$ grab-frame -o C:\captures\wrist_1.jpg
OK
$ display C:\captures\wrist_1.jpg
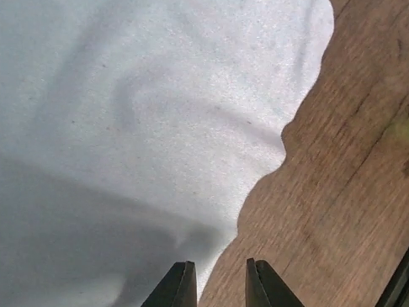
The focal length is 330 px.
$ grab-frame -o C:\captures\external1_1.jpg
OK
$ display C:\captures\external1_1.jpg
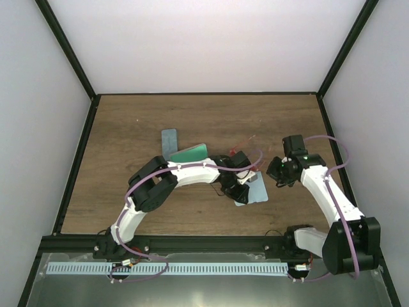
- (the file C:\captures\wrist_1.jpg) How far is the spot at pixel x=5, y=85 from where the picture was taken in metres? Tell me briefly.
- Maybe 0.070 m.
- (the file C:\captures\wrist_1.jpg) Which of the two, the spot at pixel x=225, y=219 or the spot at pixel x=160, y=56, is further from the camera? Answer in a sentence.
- That would be the spot at pixel x=225, y=219.
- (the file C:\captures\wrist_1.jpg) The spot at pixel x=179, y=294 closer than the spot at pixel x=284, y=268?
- yes
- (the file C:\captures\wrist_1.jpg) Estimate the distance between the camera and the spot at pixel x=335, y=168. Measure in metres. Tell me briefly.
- 0.131 m from the camera.
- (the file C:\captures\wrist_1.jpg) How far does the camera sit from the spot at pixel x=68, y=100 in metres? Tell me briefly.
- 0.076 m or so.
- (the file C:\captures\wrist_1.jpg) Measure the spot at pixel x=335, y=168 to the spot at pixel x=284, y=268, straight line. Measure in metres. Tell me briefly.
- About 0.045 m, straight-line.
